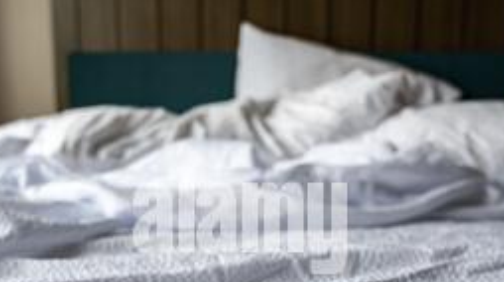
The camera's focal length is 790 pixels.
### Estimate the distance between the camera and the green upholstered headboard.
[A] 3.69 m [B] 2.31 m
[B] 2.31 m

### What depth would a depth sensor at the camera report for the white pillow located at (314, 68)?
[A] 1.22 m [B] 4.11 m [C] 2.24 m [D] 7.53 m
[C] 2.24 m

